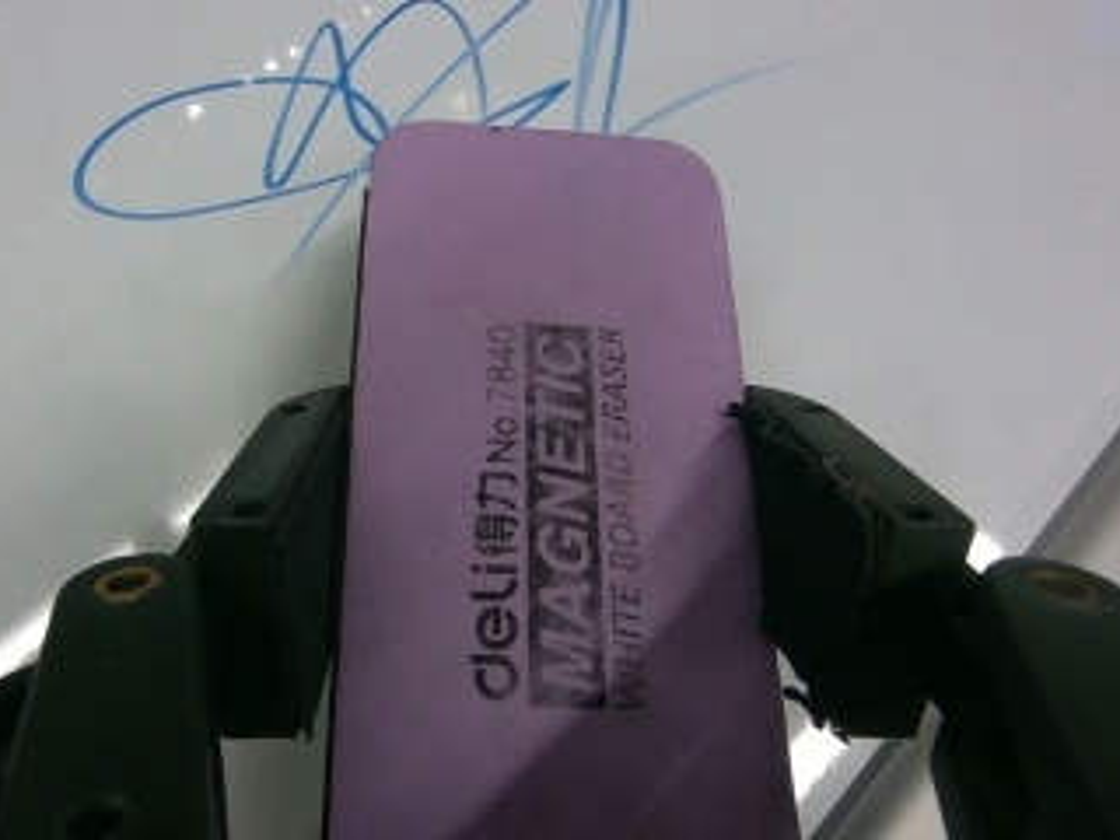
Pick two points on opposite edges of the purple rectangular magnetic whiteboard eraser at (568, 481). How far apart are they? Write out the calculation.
True span ≈ 4.4 cm
Edges: (351, 481), (747, 481)
Span in the image = 747 − 351 = 396 px
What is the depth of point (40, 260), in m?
0.133
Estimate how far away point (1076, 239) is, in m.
0.143
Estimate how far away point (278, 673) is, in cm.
7.0
